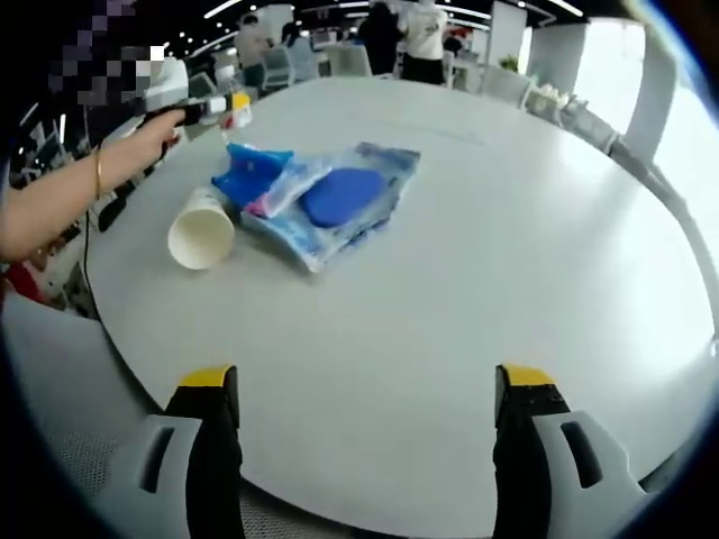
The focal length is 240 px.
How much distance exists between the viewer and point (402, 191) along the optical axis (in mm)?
265

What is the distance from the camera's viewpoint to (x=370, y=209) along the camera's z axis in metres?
0.251

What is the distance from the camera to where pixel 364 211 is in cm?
24.8

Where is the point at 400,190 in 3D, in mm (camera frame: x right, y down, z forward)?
(42, -85, 263)

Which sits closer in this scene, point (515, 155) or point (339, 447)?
point (339, 447)

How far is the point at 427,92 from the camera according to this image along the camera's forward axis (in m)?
0.647

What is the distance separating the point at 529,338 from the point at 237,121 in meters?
0.478

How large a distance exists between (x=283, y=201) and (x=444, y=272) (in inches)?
6.50

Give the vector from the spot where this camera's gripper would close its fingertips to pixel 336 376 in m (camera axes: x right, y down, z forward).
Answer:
(-0.031, 0.025, 0.028)

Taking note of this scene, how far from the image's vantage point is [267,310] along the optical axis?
18.6 centimetres

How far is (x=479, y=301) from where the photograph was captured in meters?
0.189

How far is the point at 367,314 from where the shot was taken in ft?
0.605

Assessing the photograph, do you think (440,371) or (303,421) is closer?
(303,421)

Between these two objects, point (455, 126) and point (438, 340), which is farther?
point (455, 126)

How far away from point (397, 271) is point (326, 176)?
0.148 metres

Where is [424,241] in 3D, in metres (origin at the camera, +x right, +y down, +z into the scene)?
(0.059, -0.022, 0.229)

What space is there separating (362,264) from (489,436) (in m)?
0.181

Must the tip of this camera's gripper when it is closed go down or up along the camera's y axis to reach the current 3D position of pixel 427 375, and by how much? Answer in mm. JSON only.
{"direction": "down", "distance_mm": 25}

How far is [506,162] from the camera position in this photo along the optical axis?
34.6 centimetres

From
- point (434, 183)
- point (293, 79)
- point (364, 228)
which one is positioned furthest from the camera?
point (293, 79)

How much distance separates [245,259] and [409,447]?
218 mm

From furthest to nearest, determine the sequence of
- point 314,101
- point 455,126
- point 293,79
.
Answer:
point 293,79 > point 314,101 > point 455,126

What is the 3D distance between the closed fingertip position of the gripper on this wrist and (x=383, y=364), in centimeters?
3.7

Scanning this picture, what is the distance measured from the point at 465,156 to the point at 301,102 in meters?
0.507

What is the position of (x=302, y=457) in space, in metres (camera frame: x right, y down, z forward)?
(-0.042, 0.131, 0.118)

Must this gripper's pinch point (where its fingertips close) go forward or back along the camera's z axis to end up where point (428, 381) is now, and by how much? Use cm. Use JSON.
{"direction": "forward", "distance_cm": 2.4}

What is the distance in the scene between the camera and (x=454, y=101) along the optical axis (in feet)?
1.946
